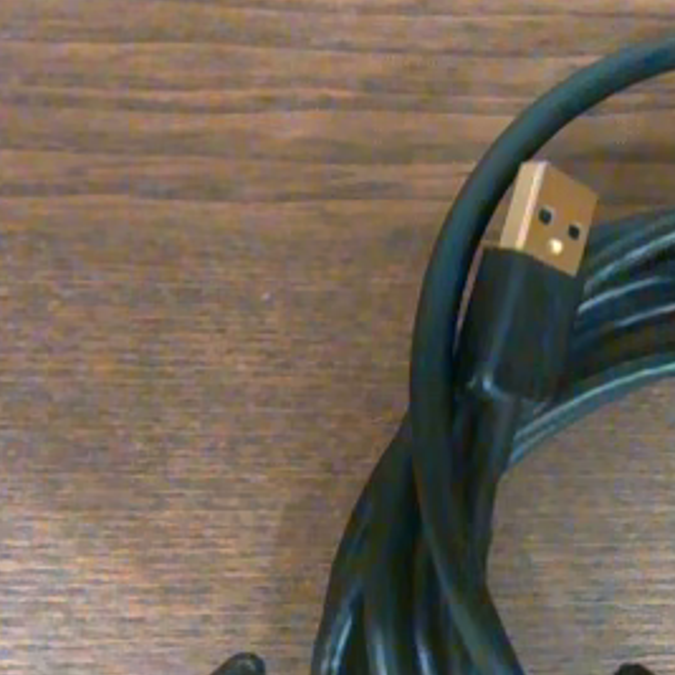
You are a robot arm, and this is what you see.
the gold USB plug near x=549, y=200, width
Answer in centimeters.
1.2 centimeters.
What distance separates the gold USB plug near x=549, y=200 from the camera?
[a] 16.0 centimeters [b] 11.0 centimeters [c] 7.6 centimeters
[b]
